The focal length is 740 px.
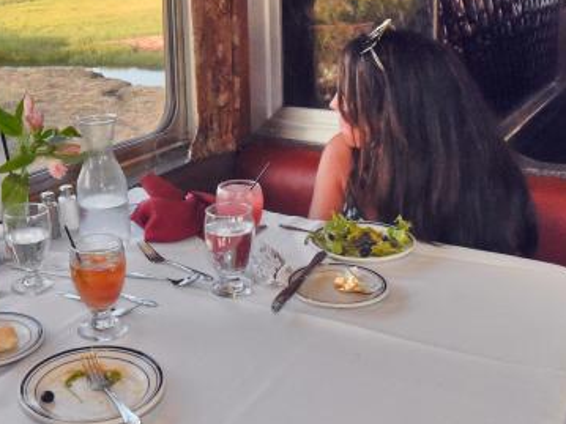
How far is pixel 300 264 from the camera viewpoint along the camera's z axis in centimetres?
158

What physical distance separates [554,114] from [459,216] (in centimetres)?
563

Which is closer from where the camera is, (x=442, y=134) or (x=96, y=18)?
(x=442, y=134)

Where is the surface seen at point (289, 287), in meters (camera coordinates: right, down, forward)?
(0.00, 0.13, 1.40)

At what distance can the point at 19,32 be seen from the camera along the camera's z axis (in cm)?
229

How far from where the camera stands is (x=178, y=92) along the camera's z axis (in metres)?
2.83

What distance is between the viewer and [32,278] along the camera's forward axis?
1526 mm

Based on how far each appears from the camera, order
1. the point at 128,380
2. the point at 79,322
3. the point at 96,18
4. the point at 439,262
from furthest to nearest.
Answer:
the point at 96,18 > the point at 439,262 > the point at 79,322 > the point at 128,380

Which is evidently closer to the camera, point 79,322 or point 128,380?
point 128,380

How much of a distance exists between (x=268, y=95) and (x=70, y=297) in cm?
194

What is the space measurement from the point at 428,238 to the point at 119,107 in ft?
4.59

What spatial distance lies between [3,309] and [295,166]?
1318 millimetres

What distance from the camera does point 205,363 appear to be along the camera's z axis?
3.94 ft

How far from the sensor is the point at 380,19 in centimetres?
322

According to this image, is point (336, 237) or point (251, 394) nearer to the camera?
point (251, 394)

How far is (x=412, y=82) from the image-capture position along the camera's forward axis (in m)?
1.78

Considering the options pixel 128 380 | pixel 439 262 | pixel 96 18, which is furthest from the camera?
pixel 96 18

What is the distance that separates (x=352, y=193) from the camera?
1.93 metres

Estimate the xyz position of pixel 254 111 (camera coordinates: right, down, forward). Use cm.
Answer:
(-13, -45, 325)

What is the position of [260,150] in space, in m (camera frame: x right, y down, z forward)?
(-0.09, -0.23, 2.69)

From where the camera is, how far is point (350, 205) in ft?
6.34

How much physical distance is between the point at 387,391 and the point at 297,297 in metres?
0.32

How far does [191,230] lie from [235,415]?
28.6 inches
